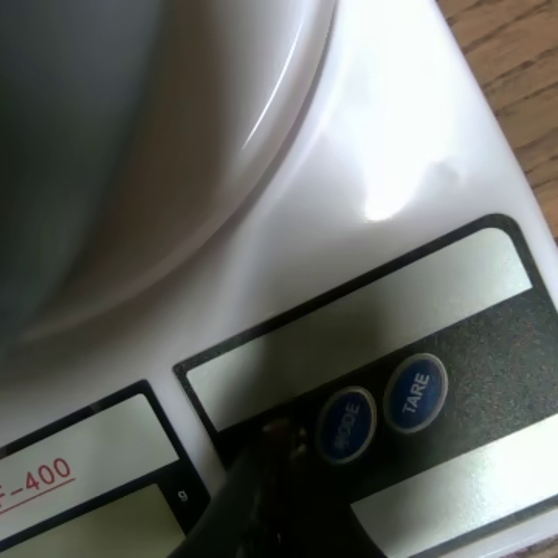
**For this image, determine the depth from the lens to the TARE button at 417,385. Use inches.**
It's about 3.7 inches away.

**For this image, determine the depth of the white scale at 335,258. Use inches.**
It's about 3.6 inches away.

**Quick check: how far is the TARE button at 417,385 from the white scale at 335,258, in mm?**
Estimated: 28 millimeters.

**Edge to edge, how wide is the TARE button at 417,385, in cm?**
Around 1.1 centimeters, I'd say.

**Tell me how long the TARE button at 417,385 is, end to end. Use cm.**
I'd guess 1.6 centimeters.

